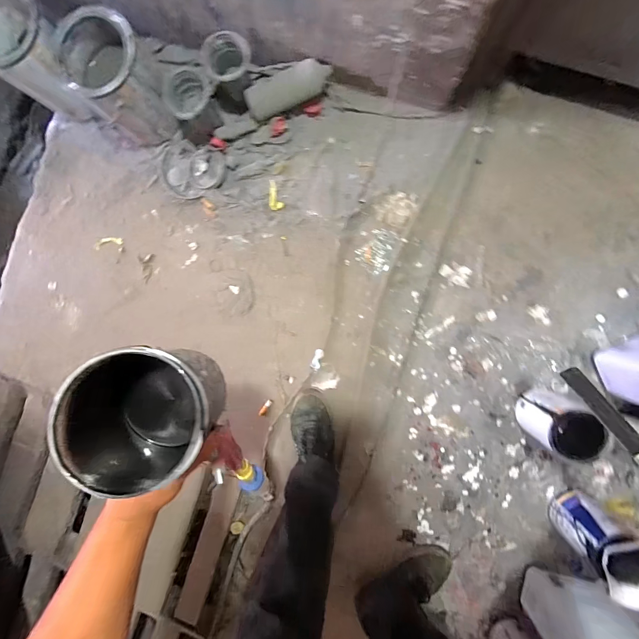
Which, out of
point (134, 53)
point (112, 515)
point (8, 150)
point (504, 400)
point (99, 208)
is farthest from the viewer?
point (8, 150)

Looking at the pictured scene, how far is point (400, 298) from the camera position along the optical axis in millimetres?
738

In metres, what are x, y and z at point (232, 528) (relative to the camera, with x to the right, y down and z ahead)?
(-0.229, 0.549, 0.837)

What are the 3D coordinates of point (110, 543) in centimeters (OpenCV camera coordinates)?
(-17.9, 19.1, 27.0)

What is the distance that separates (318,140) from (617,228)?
711 mm

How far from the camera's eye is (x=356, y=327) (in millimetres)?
751

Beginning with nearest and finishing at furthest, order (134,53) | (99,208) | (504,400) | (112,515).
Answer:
(112,515), (134,53), (504,400), (99,208)

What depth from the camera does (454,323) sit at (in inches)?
28.79

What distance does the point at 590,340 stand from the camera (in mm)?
713

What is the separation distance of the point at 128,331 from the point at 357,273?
2.000ft

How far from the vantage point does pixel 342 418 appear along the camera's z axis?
2.477 feet

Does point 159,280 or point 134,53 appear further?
point 159,280

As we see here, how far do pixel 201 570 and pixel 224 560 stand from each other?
66 mm

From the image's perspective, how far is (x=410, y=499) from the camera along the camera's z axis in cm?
78.5

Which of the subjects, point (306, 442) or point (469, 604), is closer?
point (306, 442)

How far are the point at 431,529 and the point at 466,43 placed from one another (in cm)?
100.7

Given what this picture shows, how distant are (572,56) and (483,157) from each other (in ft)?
0.79

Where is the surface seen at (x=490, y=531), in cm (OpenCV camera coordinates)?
(40.7, 50.4, 77.2)

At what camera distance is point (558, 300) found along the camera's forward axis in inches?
28.10

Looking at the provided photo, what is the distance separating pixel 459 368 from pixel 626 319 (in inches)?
14.51

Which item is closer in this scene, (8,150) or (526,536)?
(526,536)

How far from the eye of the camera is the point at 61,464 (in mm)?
196

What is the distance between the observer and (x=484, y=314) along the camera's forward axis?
724 millimetres
